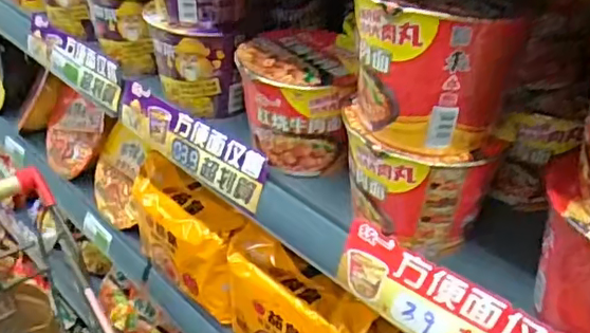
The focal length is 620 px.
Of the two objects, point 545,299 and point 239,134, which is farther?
point 239,134

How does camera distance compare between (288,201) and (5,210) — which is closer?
(288,201)

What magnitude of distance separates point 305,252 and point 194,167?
16.1 centimetres

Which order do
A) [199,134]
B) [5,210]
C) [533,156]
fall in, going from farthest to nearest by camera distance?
[5,210]
[199,134]
[533,156]

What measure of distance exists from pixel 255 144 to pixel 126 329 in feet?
2.185

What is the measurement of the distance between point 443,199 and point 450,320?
92 mm

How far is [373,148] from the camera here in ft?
1.467

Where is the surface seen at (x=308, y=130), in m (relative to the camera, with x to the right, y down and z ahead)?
(0.012, -0.032, 0.552)

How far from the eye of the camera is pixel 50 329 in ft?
2.794

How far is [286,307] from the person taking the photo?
66.4 cm

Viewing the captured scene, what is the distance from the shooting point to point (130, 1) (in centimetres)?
68.5

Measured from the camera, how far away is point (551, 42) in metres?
0.506

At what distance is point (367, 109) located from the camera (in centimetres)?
45.0

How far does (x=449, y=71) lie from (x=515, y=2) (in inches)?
2.29

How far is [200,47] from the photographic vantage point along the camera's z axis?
0.611 metres

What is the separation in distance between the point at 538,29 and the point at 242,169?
0.958 ft

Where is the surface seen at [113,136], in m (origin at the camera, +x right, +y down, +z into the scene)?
(-0.287, -0.047, 0.974)

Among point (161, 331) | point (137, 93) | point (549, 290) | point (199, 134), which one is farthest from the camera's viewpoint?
point (161, 331)

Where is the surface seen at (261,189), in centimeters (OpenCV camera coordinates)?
(-3.2, 2.2, 58.9)

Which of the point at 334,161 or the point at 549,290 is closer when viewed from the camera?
the point at 549,290

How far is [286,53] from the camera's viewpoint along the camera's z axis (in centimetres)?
57.8

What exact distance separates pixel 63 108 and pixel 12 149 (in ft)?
0.474

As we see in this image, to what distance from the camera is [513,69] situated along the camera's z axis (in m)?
0.531
